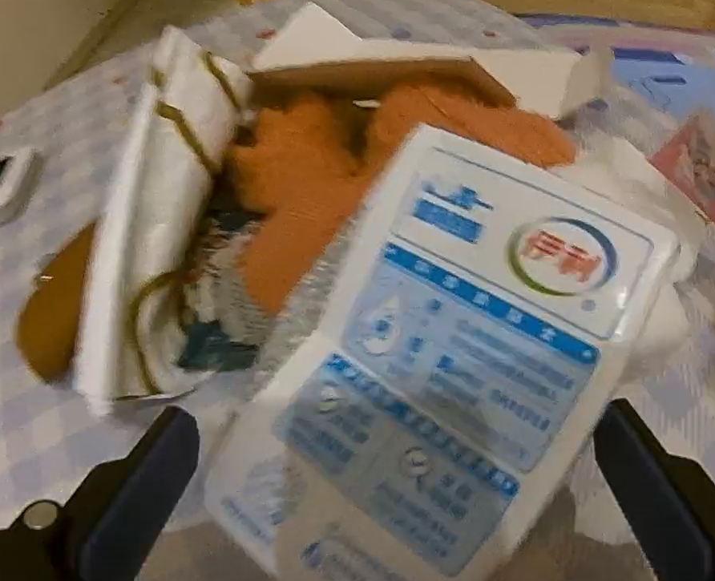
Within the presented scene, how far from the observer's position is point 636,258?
0.082 m

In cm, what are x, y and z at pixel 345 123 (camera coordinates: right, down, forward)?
(-0.5, -6.5, 18.6)

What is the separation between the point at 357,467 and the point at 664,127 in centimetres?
24.8

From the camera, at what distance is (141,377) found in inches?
5.60

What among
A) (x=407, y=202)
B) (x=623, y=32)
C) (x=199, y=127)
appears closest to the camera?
(x=407, y=202)

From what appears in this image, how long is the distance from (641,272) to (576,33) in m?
1.363

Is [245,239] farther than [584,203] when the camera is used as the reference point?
Yes

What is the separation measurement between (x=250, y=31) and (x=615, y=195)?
11.68 inches

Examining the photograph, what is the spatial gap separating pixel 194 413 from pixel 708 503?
0.148m

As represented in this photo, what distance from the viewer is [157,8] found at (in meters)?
1.526

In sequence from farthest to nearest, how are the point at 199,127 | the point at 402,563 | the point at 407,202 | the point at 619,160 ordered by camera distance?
the point at 619,160 > the point at 199,127 > the point at 407,202 > the point at 402,563

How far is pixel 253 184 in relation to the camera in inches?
6.79

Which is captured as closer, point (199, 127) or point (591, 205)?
point (591, 205)

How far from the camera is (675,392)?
0.141 meters

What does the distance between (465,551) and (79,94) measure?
0.380m

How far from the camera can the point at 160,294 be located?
14.6 centimetres

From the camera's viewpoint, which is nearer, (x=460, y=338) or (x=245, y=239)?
(x=460, y=338)

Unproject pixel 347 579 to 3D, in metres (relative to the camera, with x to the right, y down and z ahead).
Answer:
(-0.003, 0.059, 0.088)

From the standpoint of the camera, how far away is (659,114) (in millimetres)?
233

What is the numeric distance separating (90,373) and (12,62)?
4.479 ft

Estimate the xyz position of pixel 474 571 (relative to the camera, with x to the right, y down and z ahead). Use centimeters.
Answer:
(2.1, 5.3, 8.1)

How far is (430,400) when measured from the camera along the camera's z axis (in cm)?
9.4

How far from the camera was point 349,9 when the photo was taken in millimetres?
336
